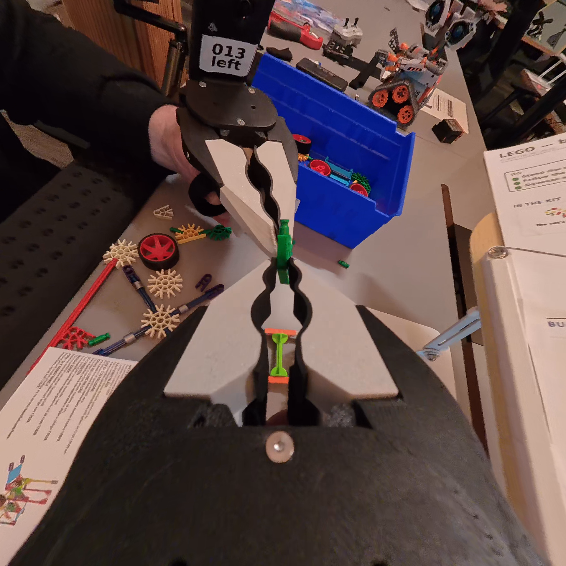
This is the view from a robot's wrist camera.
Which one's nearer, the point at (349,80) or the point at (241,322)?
Between the point at (241,322) and the point at (349,80), the nearer to the camera turns out to be the point at (241,322).

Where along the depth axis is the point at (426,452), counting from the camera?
The estimated depth of the point at (426,452) from the camera is 2.1 in.

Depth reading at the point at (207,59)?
The distance between the lens and the point at (207,59) is 6.9 in.

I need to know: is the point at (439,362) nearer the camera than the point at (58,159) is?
yes

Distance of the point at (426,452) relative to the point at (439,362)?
The point at (439,362) and the point at (426,452) sit about 13.6 in from each other.

